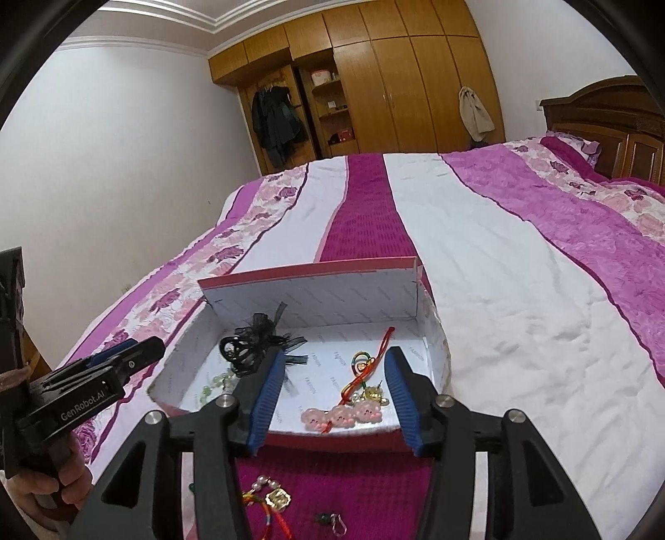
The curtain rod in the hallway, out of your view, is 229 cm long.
Which is farther out, the point at 341,416 or the red-edged white box at 316,308? Tell me briefly.
The red-edged white box is further.
Range to the spot at pixel 457,234? Tell me briefly.
The depth is 43.9 centimetres.
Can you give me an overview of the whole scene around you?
You are in a bedroom, looking across a large bed with a white, pink and purple striped floral cover. An open white box with red edges sits on the bed, holding a black bundle and some beaded trinkets, with more trinkets lying in front of it. Behind the bed are tall wooden wardrobes with dark clothing hanging at an open section, and a wooden headboard is on the right.
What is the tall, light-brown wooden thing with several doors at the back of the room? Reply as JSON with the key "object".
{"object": "wardrobe"}
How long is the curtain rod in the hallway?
The curtain rod in the hallway is 229 cm long.
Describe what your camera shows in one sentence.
A gripper with two dark jaws and blue pads is held over a bed, facing an open white box with a few small trinkets inside.
